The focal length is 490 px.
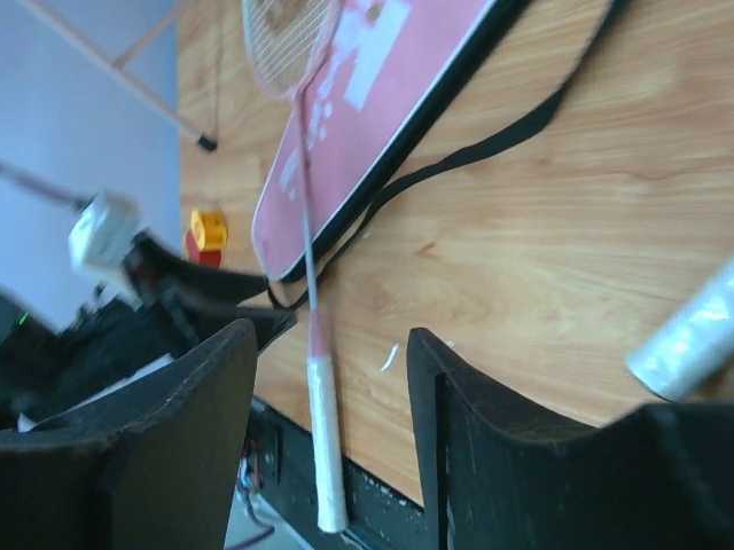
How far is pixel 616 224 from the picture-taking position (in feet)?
0.852

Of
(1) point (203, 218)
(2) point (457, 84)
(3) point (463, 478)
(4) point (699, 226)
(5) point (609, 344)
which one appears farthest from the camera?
(1) point (203, 218)

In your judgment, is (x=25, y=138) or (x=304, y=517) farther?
(x=25, y=138)

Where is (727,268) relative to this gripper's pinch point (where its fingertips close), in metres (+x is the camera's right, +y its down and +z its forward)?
(0.160, -0.020, 0.057)

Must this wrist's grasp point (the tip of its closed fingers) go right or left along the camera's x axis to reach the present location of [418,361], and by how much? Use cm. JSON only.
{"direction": "right", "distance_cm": 2.3}

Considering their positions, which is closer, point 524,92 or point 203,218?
point 524,92

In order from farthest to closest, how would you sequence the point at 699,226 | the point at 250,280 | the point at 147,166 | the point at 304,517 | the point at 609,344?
the point at 147,166 → the point at 304,517 → the point at 250,280 → the point at 609,344 → the point at 699,226

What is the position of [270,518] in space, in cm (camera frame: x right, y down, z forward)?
(-12.1, 30.1, 60.3)

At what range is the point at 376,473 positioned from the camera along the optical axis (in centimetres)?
43.4

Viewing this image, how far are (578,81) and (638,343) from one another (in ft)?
0.468

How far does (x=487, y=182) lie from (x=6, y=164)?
0.717 metres

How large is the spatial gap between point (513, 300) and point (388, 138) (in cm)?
15.7

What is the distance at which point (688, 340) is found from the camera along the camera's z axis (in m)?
0.214

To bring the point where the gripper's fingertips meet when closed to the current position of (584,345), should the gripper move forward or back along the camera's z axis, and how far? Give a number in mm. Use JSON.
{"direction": "forward", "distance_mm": 128}

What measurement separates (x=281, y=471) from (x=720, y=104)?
53.2 centimetres

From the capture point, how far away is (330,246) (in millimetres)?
463

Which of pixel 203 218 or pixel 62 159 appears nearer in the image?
pixel 203 218

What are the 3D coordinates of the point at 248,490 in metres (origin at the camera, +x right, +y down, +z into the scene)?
(-0.156, 0.283, 0.638)

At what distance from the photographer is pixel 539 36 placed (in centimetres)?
28.6

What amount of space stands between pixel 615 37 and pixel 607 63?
0.042ft

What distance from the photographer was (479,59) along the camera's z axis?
316 millimetres

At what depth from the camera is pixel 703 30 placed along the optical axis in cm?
22.4

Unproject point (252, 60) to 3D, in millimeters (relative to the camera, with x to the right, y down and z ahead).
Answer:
(-130, -245, 552)

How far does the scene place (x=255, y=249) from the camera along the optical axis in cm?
60.3

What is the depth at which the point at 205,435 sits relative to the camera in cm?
9.4

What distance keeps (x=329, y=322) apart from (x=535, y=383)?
226mm

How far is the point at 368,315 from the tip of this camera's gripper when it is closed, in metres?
0.283
